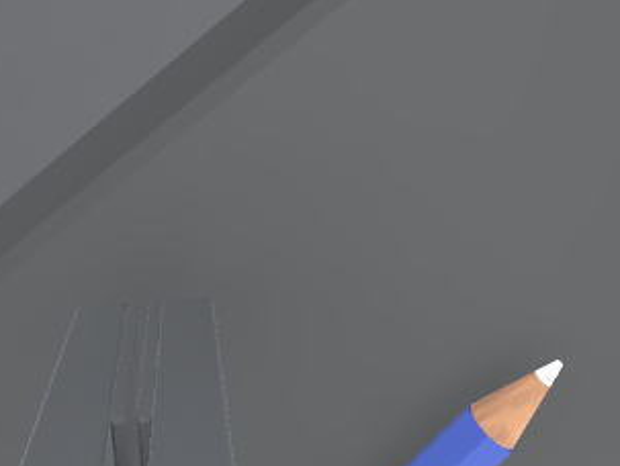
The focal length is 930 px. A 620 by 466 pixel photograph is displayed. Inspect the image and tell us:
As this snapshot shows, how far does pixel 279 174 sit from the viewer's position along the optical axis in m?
0.111

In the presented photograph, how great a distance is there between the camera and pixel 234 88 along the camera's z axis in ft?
0.346

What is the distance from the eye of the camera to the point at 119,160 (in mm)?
110

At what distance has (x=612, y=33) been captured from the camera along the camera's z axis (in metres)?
0.106

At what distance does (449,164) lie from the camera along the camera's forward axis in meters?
0.112

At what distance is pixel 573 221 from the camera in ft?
0.383

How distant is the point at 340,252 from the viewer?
0.382 feet

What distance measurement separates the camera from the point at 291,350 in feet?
0.403

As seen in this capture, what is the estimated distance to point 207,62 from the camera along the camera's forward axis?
116 millimetres
